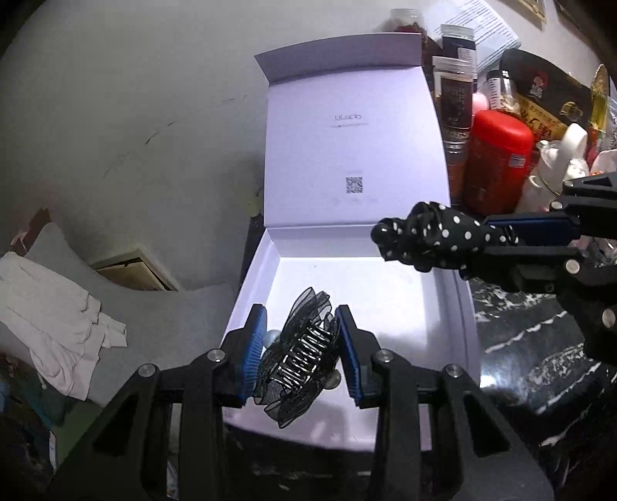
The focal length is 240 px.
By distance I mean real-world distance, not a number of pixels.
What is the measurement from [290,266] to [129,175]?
49.0cm

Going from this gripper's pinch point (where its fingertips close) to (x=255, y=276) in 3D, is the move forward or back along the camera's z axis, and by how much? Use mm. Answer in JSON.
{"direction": "forward", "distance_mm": 131}

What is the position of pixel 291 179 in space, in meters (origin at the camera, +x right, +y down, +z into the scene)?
(-0.012, -0.084, 0.284)

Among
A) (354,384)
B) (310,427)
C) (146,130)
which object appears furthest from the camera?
(146,130)

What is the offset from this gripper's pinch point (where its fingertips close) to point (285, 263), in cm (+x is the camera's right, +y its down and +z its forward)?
(-2.1, -1.3, 18.8)

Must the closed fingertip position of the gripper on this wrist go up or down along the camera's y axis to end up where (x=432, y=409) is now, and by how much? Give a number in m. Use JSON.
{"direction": "down", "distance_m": 0.022}

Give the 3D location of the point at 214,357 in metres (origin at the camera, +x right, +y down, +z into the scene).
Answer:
(-0.031, 0.040, 0.074)

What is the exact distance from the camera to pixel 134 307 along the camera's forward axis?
63.1 cm

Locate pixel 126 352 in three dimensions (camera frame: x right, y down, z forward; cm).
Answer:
(-53.1, 32.2, 52.1)

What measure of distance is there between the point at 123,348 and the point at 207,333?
0.300 m

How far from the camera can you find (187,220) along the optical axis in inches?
22.68

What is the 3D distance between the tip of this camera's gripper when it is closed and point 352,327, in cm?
4.0

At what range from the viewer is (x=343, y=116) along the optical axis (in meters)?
0.266

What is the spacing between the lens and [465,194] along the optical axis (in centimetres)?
30.5

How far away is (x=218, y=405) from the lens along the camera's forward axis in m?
0.058

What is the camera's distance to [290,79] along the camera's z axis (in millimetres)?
293

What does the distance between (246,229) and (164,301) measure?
1.340ft

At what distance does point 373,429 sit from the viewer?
0.161 m

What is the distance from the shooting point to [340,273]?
0.948 feet

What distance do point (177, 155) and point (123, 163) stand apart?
165 millimetres

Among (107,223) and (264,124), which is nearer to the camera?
(264,124)

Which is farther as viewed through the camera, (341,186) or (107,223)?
(107,223)

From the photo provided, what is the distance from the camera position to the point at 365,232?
0.259 metres

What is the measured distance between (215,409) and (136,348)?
0.740 m

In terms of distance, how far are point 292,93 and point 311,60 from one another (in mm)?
59

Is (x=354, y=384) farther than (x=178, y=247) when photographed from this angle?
No

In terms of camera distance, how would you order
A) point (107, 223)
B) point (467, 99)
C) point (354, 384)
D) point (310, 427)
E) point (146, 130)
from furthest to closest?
1. point (107, 223)
2. point (146, 130)
3. point (467, 99)
4. point (310, 427)
5. point (354, 384)
